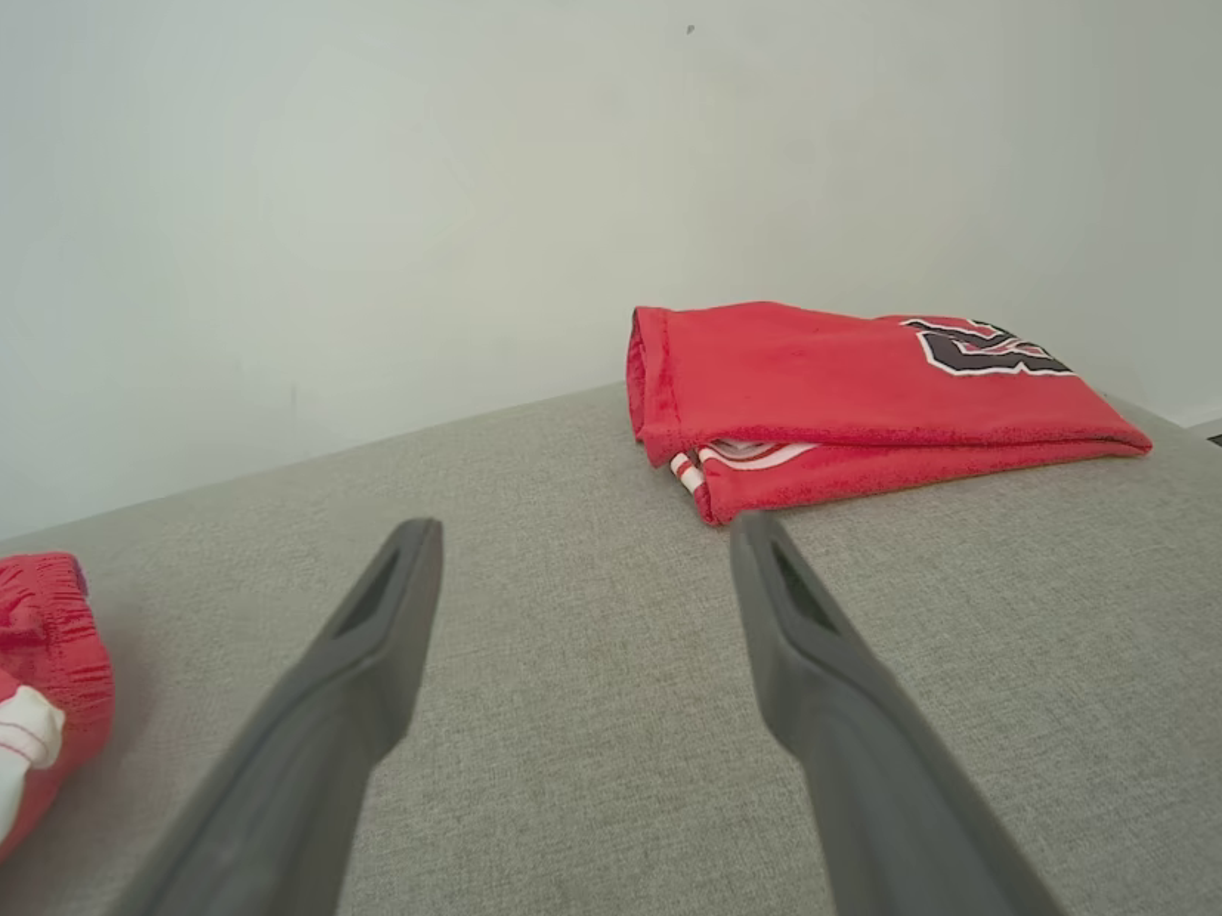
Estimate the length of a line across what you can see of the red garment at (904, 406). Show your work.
True span: about 21.6 cm
Endpoints: (631, 418), (1099, 398)
Span in the image = sqrt((1099 - 631)^2 + (418 - 398)^2) = 468 px
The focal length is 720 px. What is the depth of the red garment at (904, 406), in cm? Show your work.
Distance = focal length * true span / span in the image = 720 * 21.6 / 468 = 33.2 cm
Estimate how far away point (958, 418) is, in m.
0.318
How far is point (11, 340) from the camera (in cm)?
55.7
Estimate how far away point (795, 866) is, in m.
0.187
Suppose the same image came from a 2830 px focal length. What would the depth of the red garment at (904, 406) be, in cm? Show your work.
Distance = focal length * true span / span in the image = 2830 * 21.6 / 468 = 130.6 cm
